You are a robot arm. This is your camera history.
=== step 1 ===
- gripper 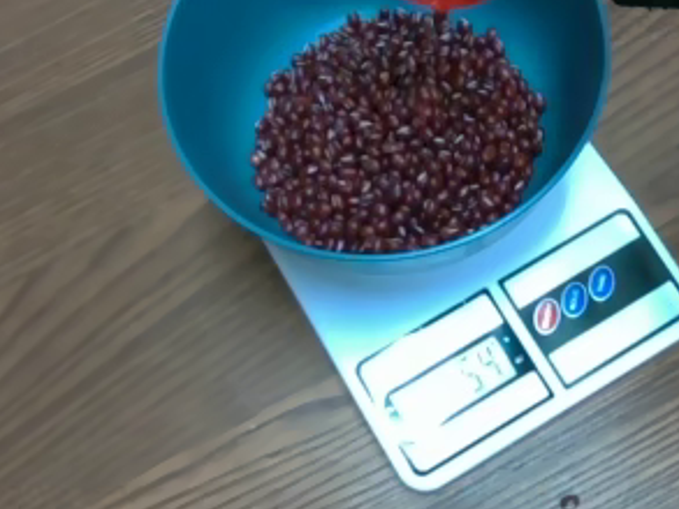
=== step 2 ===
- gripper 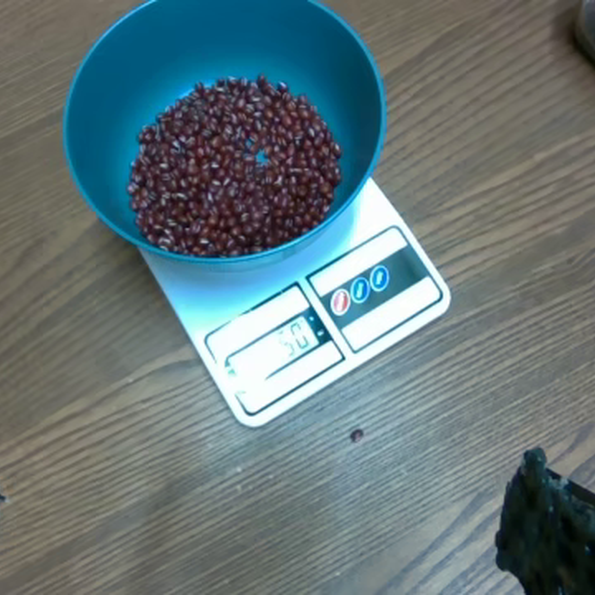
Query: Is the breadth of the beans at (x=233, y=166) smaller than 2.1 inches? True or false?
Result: false
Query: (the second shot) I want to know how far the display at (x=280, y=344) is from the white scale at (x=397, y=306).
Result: 3.0 inches or so.
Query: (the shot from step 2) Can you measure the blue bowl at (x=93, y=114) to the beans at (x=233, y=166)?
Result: approx 3.3 inches
